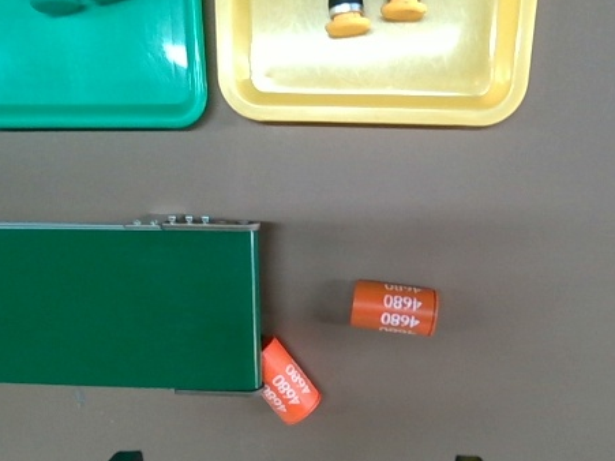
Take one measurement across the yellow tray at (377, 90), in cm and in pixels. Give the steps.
True size ≈ 26.6 cm
Edges: (217, 36), (532, 36)
Size in pixels = 532 − 217 = 315 px
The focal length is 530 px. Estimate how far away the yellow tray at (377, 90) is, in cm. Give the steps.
Distance = focal length × true size ÷ size in pixels = 530 × 26.6 ÷ 315 = 44.8 cm
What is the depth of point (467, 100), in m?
0.468
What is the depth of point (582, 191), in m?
0.492
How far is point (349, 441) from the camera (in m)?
0.576
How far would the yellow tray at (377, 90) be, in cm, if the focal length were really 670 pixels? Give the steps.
Distance = focal length × true size ÷ size in pixels = 670 × 26.6 ÷ 315 = 56.6 cm
